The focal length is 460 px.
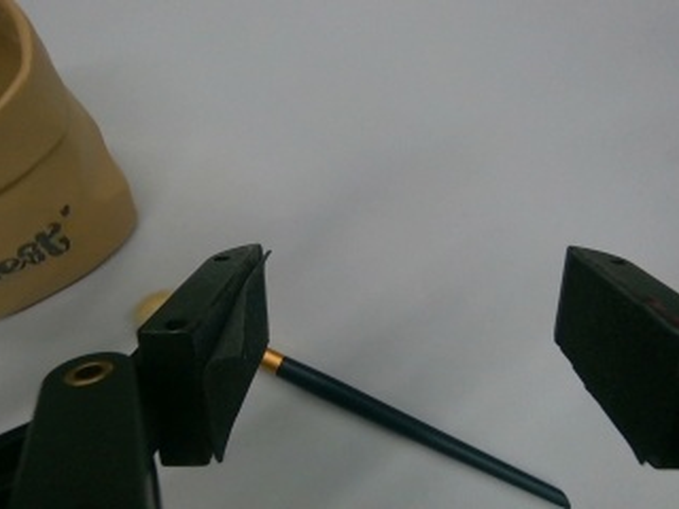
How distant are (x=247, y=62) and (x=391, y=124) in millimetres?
75

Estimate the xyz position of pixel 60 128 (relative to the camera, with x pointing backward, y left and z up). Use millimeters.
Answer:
(-129, 75, 34)

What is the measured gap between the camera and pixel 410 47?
0.23 m

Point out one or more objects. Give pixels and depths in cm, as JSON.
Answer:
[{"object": "pouch", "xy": [5, 213], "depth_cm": 12.9}, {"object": "thin brush", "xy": [397, 418], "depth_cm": 15.8}]

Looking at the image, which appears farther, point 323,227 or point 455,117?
point 455,117

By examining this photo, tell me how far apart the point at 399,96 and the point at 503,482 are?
0.561ft

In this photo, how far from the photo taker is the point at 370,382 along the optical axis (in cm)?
16.5

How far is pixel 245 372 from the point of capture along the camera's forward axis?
0.09 m

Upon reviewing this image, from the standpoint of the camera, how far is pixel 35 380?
160 millimetres

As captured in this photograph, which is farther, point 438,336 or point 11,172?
point 438,336

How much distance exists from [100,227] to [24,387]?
2.29 inches

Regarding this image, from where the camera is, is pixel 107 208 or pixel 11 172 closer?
pixel 11 172

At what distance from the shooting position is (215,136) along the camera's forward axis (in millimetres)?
204

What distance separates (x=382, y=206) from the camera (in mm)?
196

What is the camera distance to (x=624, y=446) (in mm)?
161

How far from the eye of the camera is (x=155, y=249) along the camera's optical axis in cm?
18.1

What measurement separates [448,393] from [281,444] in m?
0.06

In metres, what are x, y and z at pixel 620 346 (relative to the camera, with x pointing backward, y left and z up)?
(-0.077, -0.049, -0.016)
